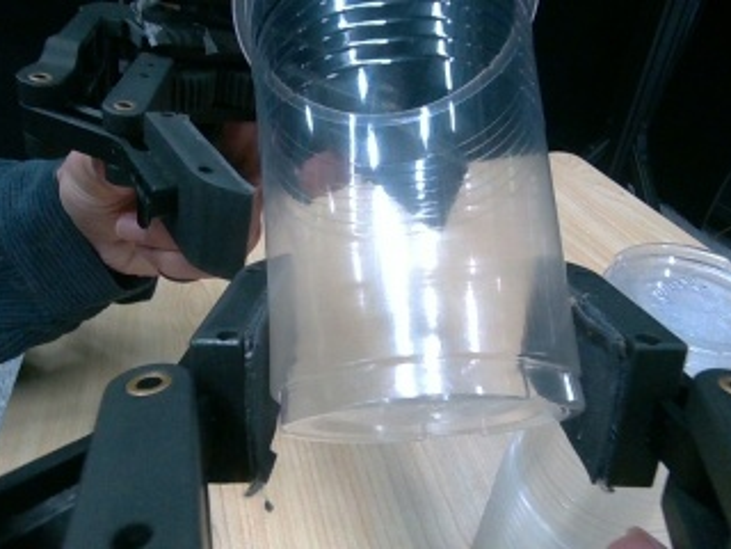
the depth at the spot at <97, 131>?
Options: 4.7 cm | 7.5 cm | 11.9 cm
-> 11.9 cm
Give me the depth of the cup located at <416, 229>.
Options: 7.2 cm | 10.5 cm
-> 7.2 cm
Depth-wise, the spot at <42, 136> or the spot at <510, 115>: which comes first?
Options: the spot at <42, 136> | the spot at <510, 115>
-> the spot at <510, 115>
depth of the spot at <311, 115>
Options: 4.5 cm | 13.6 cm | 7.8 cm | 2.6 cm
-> 7.8 cm
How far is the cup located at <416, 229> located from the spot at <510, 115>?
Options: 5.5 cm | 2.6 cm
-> 2.6 cm
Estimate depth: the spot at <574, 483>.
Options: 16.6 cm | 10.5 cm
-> 16.6 cm
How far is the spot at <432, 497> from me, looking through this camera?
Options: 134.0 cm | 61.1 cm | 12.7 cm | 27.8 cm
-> 27.8 cm
